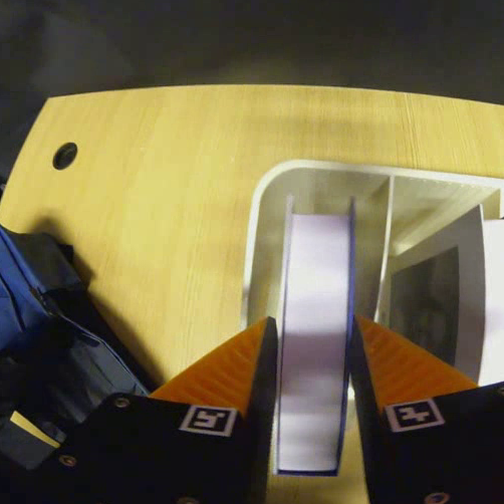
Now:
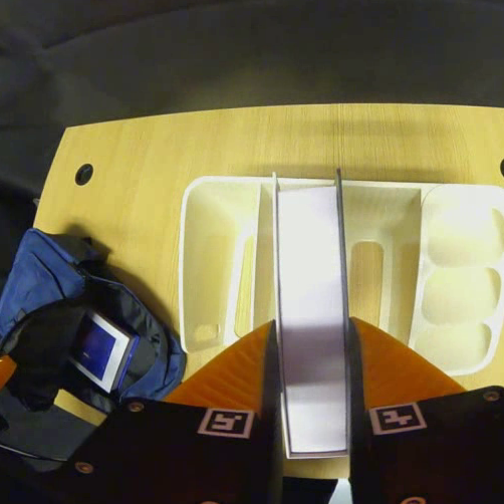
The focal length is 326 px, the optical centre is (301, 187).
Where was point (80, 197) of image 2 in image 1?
[58, 184]
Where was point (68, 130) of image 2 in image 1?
[51, 100]
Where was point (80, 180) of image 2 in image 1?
[60, 163]
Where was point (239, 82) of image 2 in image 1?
[304, 46]
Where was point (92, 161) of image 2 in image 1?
[77, 139]
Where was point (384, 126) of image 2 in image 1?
[457, 123]
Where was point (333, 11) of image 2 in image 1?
out of view
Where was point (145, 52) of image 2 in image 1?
out of view
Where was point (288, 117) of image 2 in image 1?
[346, 102]
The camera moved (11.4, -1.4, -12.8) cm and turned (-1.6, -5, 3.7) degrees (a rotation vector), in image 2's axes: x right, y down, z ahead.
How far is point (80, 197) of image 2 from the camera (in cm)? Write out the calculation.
In image 1: (58, 184)
Lens distortion: too large to triangulate
Depth by eye ≈ 55.5 cm
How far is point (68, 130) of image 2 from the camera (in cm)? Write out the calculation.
In image 1: (51, 100)
Lens distortion: too large to triangulate
Depth by eye ≈ 63.0 cm
